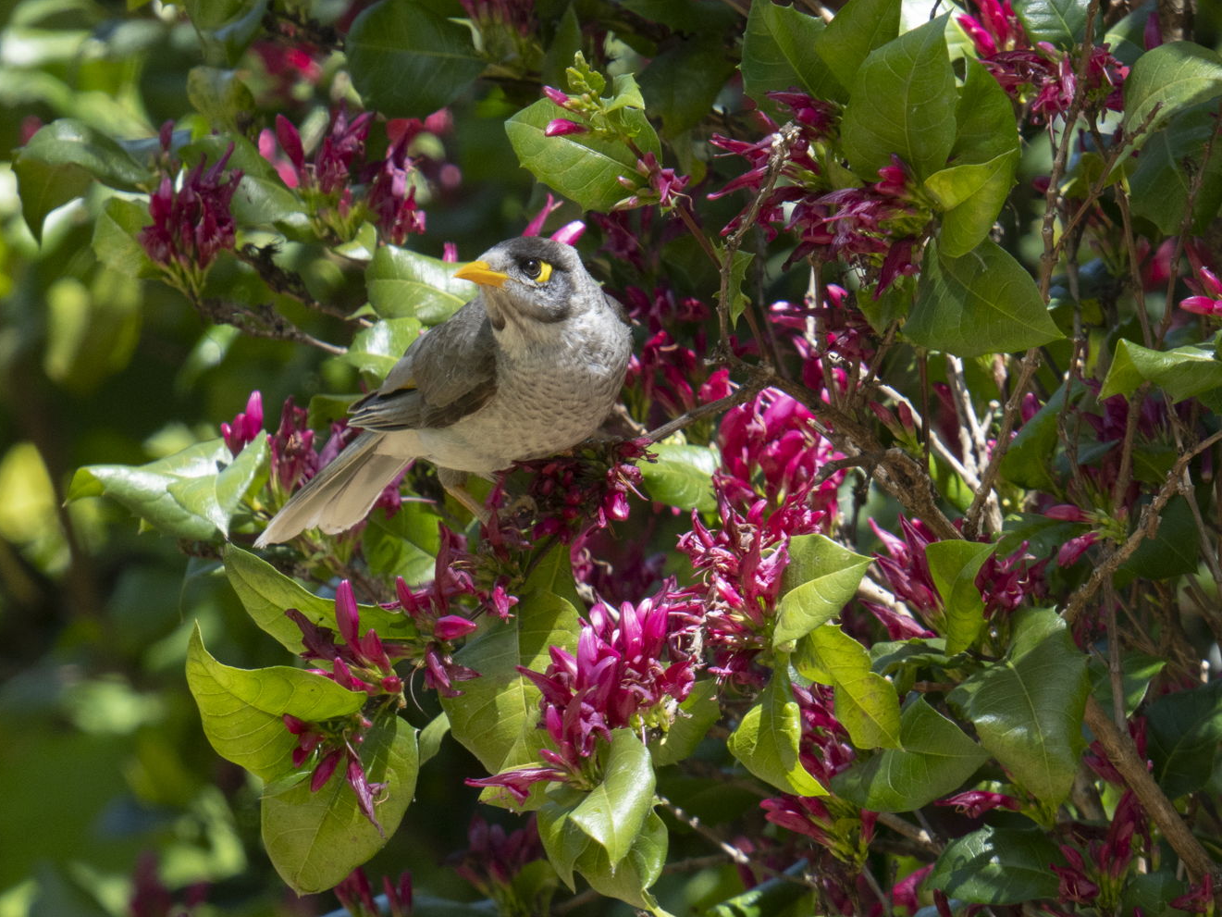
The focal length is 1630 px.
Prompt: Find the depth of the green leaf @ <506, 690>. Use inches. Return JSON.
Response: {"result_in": 29.5}

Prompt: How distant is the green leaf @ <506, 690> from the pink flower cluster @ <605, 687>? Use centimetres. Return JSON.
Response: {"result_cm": 6.3}

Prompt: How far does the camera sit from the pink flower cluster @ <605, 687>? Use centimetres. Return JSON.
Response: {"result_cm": 70.1}

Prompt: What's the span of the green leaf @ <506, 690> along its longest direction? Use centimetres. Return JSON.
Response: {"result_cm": 9.9}

